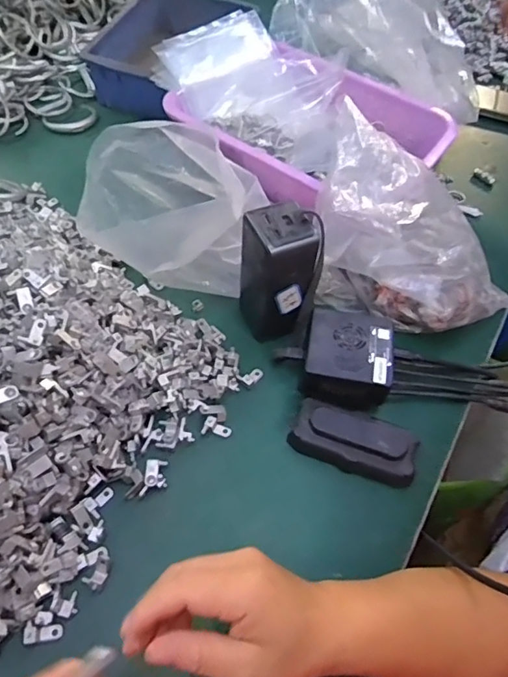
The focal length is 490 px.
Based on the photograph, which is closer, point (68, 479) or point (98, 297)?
point (68, 479)

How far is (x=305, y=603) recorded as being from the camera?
28.3 cm

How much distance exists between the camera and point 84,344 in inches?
16.07

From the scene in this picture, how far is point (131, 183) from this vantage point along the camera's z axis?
489 mm

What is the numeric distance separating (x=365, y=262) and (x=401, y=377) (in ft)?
0.374

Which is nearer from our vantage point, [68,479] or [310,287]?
[68,479]

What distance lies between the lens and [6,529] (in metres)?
0.343

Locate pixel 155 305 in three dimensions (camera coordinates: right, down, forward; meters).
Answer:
(-0.097, -0.032, 0.487)

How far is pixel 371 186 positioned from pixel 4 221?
1.276 feet

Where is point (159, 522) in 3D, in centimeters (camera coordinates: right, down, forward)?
(-7.5, 14.5, 39.0)

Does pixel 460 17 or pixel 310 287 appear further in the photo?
pixel 460 17

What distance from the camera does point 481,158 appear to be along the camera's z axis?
0.657m

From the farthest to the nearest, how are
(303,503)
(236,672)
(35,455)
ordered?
(303,503) → (35,455) → (236,672)

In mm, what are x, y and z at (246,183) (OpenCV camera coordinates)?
(-8, -158, 503)

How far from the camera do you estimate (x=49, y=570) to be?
0.352 meters

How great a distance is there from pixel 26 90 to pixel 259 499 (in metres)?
0.626

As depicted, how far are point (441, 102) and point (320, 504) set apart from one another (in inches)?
18.88

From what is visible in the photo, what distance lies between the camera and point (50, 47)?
72.3 cm

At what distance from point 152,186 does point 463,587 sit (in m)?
0.438

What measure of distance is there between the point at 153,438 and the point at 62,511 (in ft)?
0.289

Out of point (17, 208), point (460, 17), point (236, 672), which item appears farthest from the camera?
point (460, 17)

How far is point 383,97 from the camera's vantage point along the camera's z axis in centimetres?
60.8

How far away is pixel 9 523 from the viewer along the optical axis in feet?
1.123
